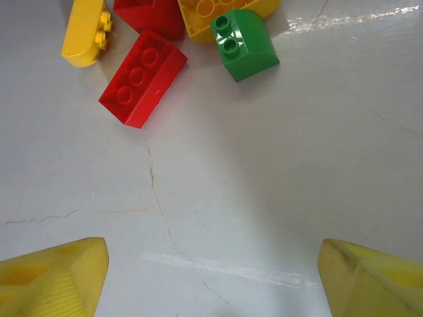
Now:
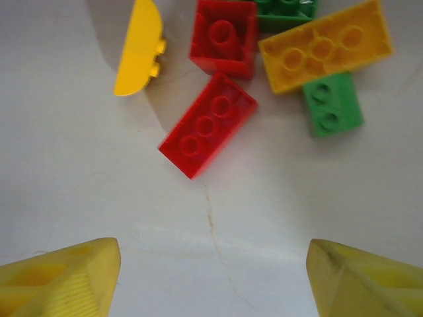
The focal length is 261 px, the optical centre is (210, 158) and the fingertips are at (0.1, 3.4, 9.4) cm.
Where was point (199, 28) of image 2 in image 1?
out of view
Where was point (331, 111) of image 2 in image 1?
[231, 37]
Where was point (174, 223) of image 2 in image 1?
[121, 180]
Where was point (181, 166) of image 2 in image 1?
[118, 114]
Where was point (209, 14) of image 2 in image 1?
out of view
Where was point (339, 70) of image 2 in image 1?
[241, 7]
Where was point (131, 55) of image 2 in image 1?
[76, 21]
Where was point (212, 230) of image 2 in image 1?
[153, 183]
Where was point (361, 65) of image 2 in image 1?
[264, 2]
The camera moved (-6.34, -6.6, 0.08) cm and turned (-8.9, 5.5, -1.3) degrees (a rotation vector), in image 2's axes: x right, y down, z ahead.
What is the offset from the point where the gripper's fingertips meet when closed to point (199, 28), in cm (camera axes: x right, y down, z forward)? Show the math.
In image 1: out of view, so can't triangulate
Depth ≈ 14.1 cm
Right of the camera = (x − centre x) × depth / focal length = (199 − 210) × 14.1 / 261 = -0.6 cm
Down from the camera = (y − centre y) × depth / focal length = (28 − 158) × 14.1 / 261 = -7.0 cm
Offset = (right, down, depth) − fingertips = (-0.6, -7.0, 14.1) − (0.1, 3.4, 9.4) = (-0.7, -10.4, 4.7) cm
Would the fingertips close on that exact spot? no
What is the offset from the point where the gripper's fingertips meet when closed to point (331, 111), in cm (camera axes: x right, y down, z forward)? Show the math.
In image 1: (231, 37)
Lens distortion: small
Corrected for the turn = (231, 37) rotated by (8.9, -5.5, 1.3) degrees = (210, -16)
Disparity in y = -16 − 111 = -127 px
Pixels from centre = -16 − 158 = -174 px
Depth = (focal length × move down − pixels from centre × move ahead) / disparity = (261 × (-6.6) − (-174) × 0.08) / (-127) = (-1722.6 − (-13.92)) / (-127) = -1708.68 / (-127) = 13.5 cm
Right of the camera = (x − centre x) × depth / focal length = (331 − 210) × 13.5 / 261 = 6.3 cm
Down from the camera = (y − centre y) × depth / focal length = (111 − 158) × 13.5 / 261 = -2.4 cm
Offset = (right, down, depth) − fingertips = (6.3, -2.4, 13.5) − (0.1, 3.4, 9.4) = (6.2, -5.8, 4.1) cm
Would the fingertips close on that exact spot? no
